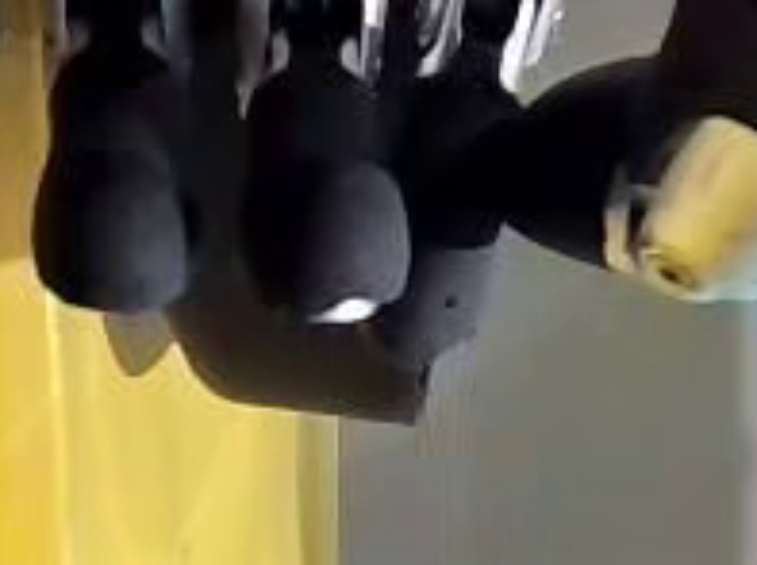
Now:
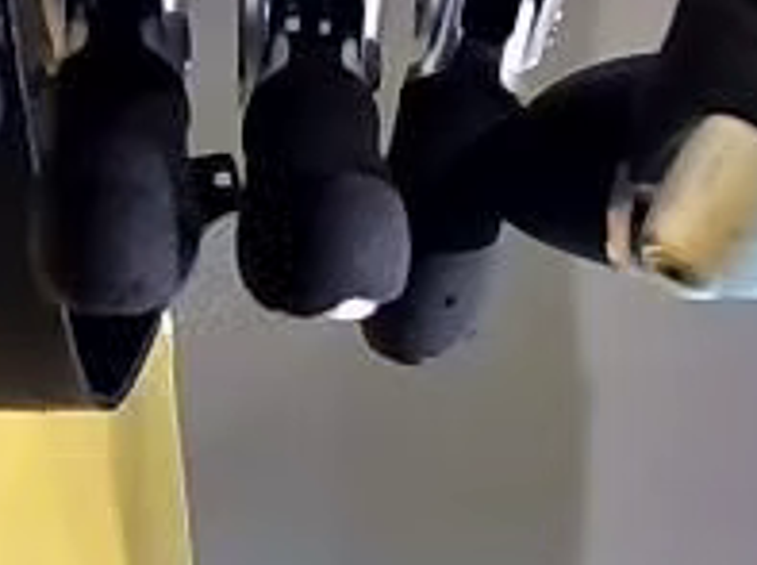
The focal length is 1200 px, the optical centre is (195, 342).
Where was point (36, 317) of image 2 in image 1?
hidden
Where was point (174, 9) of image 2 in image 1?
on the gripper
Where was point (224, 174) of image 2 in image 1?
on the gripper
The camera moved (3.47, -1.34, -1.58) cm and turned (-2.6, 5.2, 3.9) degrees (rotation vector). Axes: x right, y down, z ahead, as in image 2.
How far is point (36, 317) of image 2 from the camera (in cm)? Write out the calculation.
Same point in image 1: hidden, so can't triangulate
Depth ≈ 16.1 cm
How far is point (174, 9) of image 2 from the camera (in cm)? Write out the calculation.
Same point in image 1: it moves with the camera, so can't triangulate
Depth ≈ 13.2 cm
